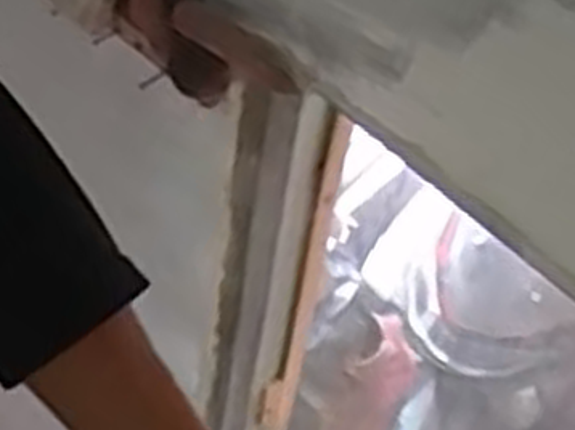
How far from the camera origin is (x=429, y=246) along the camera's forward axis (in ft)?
6.595

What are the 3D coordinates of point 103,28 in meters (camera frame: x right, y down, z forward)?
(-0.131, -0.133, 0.856)

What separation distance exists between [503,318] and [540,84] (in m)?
1.441

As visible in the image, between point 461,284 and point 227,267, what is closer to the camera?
point 227,267

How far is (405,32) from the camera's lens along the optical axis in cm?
66.2

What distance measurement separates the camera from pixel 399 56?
67.7 centimetres

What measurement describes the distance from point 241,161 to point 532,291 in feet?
3.808

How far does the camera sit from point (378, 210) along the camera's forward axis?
1.969m

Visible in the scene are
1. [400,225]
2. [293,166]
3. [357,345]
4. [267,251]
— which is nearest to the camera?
[293,166]

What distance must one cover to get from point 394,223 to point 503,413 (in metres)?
0.362

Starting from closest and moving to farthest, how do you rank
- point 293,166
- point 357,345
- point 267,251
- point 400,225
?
point 293,166 < point 267,251 < point 357,345 < point 400,225

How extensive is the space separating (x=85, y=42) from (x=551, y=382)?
1.342 metres

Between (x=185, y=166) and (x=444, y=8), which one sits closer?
(x=444, y=8)

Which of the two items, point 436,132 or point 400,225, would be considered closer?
point 436,132

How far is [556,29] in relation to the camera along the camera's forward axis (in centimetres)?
58.0

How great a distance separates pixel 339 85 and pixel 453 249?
1.289 m

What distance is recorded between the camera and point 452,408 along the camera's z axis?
6.892 feet

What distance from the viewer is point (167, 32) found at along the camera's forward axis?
79.5 cm

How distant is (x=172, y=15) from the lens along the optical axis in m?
0.776

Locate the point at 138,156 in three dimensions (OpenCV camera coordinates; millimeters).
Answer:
(-111, -44, 911)

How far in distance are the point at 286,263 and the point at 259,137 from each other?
0.156m

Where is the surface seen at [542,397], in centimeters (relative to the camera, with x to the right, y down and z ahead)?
(40.9, 29.1, 203.9)

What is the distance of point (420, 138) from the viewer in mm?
709
